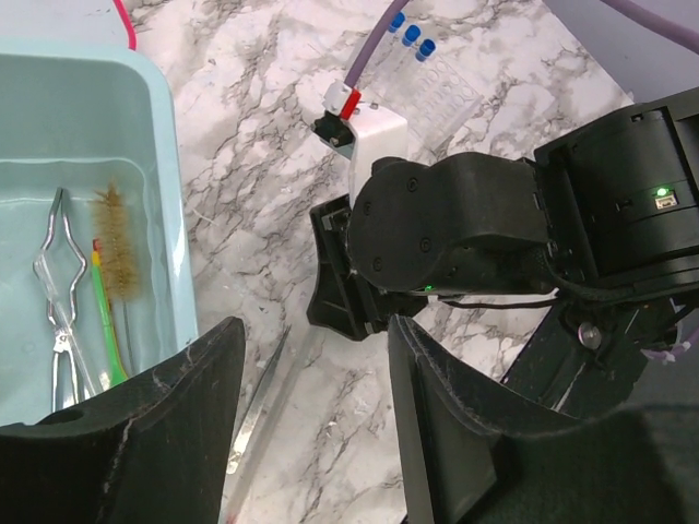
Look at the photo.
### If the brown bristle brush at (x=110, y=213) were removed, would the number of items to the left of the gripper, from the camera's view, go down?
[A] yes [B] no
[A] yes

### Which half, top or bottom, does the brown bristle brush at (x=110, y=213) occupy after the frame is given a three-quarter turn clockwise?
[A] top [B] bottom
[B] bottom

